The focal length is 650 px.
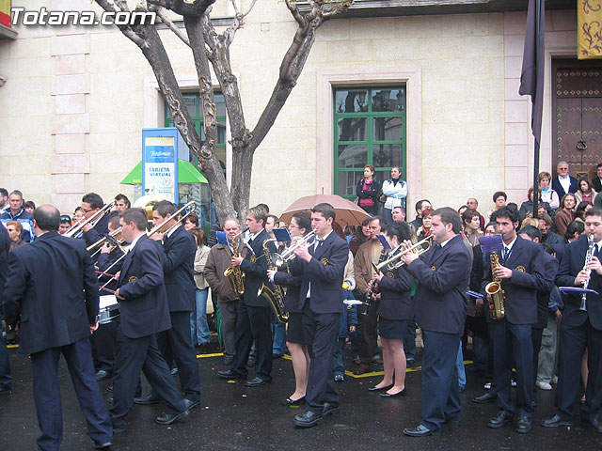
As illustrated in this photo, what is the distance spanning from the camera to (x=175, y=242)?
21.5 feet

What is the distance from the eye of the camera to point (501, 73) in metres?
12.0

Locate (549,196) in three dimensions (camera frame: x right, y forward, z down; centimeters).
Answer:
(413, 1082, -48)

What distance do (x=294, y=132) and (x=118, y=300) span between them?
24.5 feet

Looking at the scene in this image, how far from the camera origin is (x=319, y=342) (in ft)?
19.7

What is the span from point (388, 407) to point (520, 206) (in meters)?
6.39

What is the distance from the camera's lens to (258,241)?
738 centimetres

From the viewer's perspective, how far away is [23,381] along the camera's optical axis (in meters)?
7.51

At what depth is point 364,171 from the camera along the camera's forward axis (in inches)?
473

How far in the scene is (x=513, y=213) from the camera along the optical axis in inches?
235

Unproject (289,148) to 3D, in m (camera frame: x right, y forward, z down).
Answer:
(-0.23, 12.66, -1.49)

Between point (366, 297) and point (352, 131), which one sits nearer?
point (366, 297)

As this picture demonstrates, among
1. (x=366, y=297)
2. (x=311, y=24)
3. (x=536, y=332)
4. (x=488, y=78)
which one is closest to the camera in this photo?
(x=536, y=332)

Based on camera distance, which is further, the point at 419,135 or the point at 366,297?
the point at 419,135

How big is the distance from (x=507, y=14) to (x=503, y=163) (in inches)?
108

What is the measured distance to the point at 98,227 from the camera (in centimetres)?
841

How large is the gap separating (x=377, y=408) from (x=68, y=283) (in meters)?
3.20

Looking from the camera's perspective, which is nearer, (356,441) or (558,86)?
(356,441)

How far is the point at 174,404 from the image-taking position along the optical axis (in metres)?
5.93

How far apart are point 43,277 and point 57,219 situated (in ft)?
1.72

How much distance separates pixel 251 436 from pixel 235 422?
16.2 inches

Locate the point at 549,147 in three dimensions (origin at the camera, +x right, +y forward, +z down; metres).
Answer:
(4.55, 11.91, -1.42)

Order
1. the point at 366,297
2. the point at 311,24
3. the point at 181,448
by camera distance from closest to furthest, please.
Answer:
the point at 181,448 → the point at 366,297 → the point at 311,24
